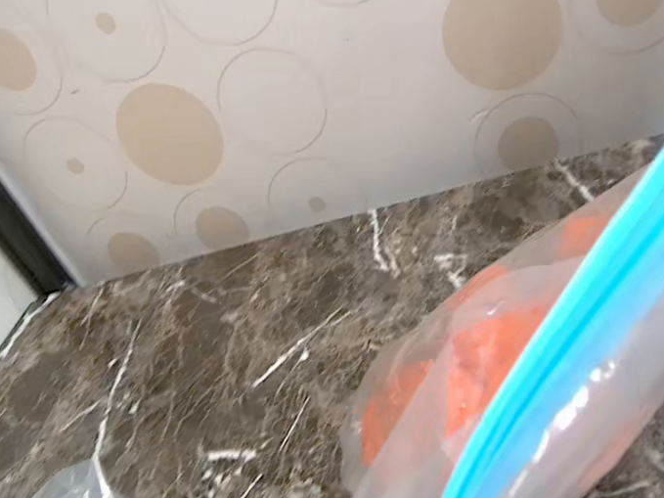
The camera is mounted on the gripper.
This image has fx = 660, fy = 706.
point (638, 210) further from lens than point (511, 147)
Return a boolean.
false
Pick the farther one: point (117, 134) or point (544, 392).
point (117, 134)
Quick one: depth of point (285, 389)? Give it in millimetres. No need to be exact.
472 millimeters
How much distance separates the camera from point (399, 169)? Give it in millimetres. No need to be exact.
652 millimeters
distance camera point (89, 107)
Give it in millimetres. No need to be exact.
666 millimeters
